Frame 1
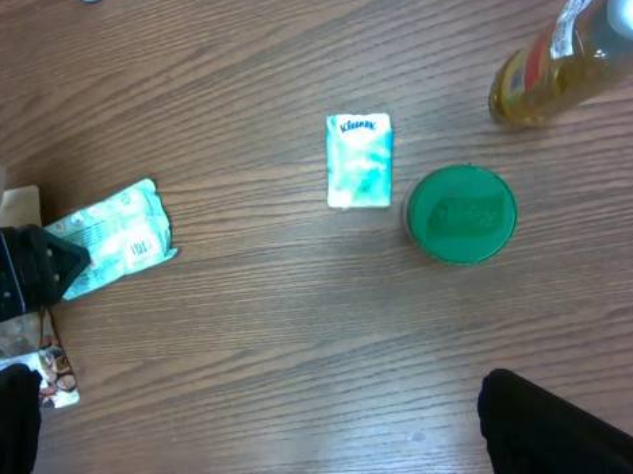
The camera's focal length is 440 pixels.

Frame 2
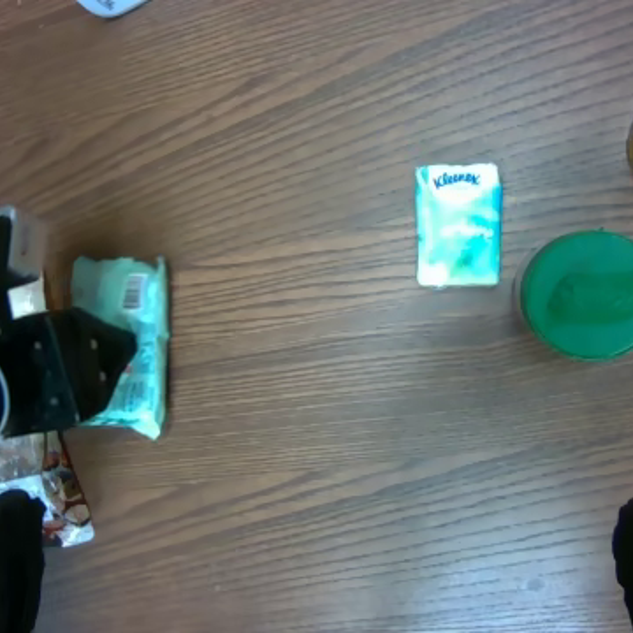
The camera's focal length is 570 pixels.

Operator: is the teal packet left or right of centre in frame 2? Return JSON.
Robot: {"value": "right"}
